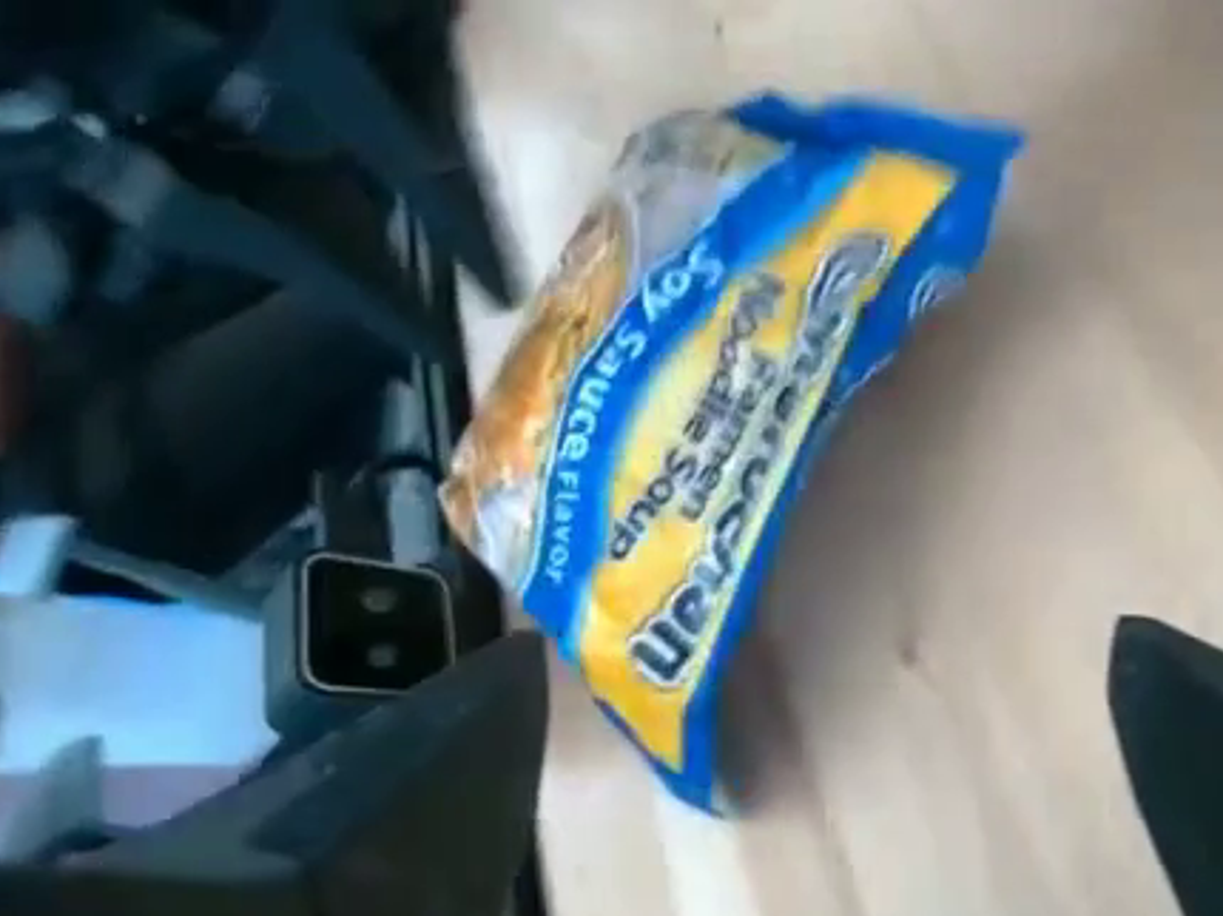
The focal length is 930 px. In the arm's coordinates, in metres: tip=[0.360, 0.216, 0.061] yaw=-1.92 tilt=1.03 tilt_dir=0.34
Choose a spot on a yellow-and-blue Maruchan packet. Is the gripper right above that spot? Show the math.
Yellow-and-blue Maruchan packet: pixel (786, 226)
Going straight down, the gripper lands at: (1069, 725)
Gap right in the image ≈ -0.024 m
Gap up in the image ≈ 0.088 m
Image right, in the arm's axes = (cos(yaw), sin(yaw)) = (cos(-1.92), sin(-1.92)) = (-0.342, -0.940)
Image up, in the arm's axes = (-sin(yaw), cos(yaw)) = (0.940, -0.342)
Move = gap right * image right + gap up * image up = -0.024 * (-0.342, -0.940) + 0.088 * (0.940, -0.342) = (0.091, -0.008) m
Goal = tip + move = (0.360, 0.216) + (0.091, -0.008) = (0.451, 0.208) m
Length of the move = sqrt(0.091^2 + (-0.008)^2) = 0.091 m
Lined up (within 0.02 m)? 0.091 >= 0.02, so no
